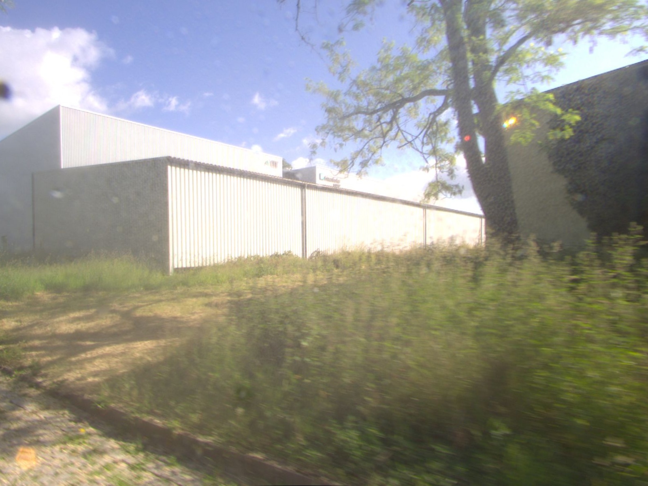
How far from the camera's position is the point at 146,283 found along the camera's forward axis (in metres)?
11.2

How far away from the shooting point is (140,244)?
15.4 meters

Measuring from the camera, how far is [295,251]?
19.6 m

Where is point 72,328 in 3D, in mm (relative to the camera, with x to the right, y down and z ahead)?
(-4369, 1425, 6655)

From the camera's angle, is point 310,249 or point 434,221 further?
point 434,221

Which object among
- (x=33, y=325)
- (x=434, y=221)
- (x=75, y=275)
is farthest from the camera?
(x=434, y=221)

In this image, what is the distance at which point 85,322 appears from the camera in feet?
22.8

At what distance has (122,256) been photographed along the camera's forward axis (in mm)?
13335

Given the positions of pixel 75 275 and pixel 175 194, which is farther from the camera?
pixel 175 194

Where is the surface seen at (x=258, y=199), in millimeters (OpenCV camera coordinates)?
(-2955, -1878, 17640)

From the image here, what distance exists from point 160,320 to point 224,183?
9856 millimetres

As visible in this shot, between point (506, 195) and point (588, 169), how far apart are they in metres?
2.97

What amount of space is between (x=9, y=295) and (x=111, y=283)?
8.15 ft

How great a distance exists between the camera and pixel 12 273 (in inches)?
417

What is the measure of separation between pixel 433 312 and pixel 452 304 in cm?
20

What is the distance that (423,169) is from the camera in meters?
13.0

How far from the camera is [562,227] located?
9.89 metres

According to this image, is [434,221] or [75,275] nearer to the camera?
[75,275]

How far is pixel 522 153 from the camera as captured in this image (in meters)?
10.4

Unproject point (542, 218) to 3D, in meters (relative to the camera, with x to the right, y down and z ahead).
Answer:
(5.37, -0.58, 10.16)

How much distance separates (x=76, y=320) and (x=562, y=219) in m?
10.9

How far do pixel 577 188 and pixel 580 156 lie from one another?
73cm

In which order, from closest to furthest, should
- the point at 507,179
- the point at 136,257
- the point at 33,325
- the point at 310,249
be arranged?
the point at 33,325 < the point at 507,179 < the point at 136,257 < the point at 310,249
